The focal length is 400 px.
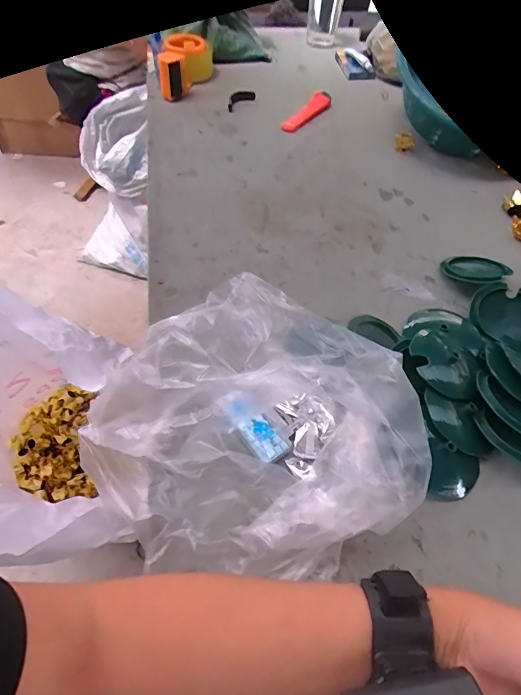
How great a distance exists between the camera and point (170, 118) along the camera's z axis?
614mm

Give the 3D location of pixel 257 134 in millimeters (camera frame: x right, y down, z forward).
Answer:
(-4, -328, 620)

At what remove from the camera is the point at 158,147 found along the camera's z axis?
1.917 ft

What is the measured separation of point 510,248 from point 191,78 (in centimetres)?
54.5

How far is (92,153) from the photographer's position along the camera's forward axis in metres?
1.080

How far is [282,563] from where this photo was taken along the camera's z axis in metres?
0.286

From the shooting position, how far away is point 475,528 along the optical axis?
1.054ft

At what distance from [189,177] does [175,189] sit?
3.0cm

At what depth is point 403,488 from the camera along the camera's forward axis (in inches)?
10.41

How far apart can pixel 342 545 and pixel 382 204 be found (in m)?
0.436

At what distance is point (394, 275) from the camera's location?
48.3 cm

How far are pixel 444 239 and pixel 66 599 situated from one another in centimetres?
54.0

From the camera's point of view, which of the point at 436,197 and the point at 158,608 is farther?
the point at 436,197

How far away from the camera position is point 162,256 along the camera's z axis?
0.475 metres

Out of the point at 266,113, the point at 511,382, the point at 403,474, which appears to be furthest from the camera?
the point at 266,113

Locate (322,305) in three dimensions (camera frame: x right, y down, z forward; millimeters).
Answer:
(70, -48, 455)

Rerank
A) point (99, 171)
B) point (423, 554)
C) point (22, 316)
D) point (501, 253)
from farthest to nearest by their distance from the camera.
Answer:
point (99, 171), point (501, 253), point (22, 316), point (423, 554)

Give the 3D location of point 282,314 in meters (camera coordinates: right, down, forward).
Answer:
(0.017, -0.026, 0.311)

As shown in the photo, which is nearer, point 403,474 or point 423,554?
point 403,474

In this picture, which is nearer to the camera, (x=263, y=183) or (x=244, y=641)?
(x=244, y=641)

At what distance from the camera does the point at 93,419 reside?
328 mm

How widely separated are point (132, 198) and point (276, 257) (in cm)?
80.3

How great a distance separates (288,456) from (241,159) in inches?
17.14
